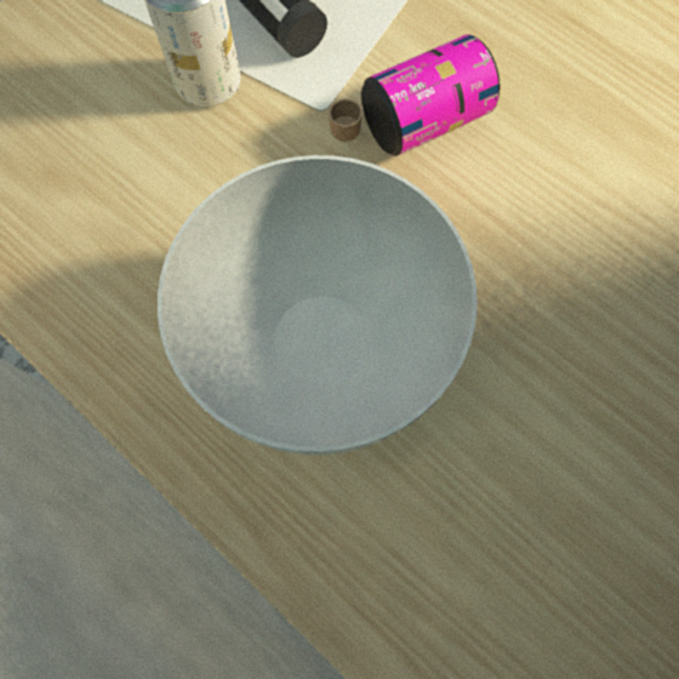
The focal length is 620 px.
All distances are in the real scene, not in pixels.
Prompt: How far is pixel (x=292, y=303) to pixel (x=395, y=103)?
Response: 194 mm

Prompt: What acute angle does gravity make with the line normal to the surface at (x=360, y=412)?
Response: 42°

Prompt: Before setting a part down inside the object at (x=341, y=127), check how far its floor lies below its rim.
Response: 22 mm

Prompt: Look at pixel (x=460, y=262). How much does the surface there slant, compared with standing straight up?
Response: 4°

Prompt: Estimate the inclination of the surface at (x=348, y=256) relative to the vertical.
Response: 48°

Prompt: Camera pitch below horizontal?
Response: 71°

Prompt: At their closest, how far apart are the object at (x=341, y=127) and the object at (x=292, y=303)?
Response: 108 mm

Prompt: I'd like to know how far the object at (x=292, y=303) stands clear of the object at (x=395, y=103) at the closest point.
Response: 83 mm

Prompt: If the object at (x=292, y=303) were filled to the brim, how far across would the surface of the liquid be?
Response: 218 mm

